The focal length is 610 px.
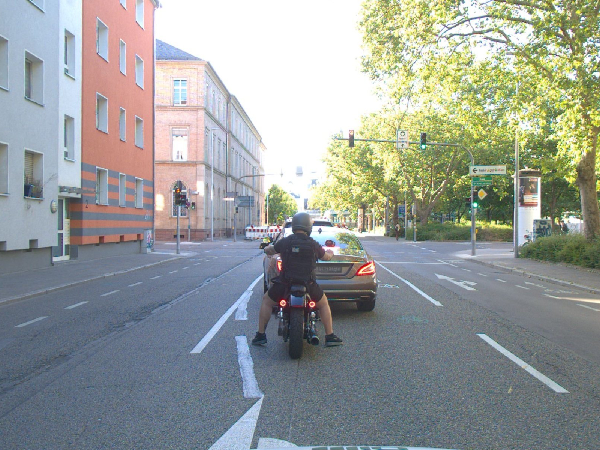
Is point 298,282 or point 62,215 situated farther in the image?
point 62,215

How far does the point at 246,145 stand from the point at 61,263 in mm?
55265

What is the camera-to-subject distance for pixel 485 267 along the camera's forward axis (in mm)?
22152

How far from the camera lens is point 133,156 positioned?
28.2 meters

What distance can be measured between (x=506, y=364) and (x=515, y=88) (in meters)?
17.5

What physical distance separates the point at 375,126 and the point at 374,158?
7802 millimetres

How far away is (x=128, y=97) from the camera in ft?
89.7

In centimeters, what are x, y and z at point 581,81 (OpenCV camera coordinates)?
(840, -406, 1768)

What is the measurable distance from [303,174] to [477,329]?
43.6 meters

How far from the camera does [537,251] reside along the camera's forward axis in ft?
79.4

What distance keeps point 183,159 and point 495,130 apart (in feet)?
85.5

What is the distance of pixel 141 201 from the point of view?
1175 inches

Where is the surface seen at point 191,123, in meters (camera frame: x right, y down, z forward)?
(-8.65, -7.70, 48.55)

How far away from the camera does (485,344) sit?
304 inches

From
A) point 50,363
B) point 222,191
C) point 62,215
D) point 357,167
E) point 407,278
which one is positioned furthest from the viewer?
point 357,167

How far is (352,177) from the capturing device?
76366 millimetres

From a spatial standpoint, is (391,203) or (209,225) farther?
(391,203)

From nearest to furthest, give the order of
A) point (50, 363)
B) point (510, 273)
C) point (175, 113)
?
1. point (50, 363)
2. point (510, 273)
3. point (175, 113)

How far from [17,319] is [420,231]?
47625 millimetres

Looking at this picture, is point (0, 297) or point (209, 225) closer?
point (0, 297)

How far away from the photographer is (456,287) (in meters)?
15.0

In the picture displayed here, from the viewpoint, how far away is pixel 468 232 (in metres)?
51.5

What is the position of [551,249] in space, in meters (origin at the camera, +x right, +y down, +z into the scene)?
(9.63, 0.88, 22.74)
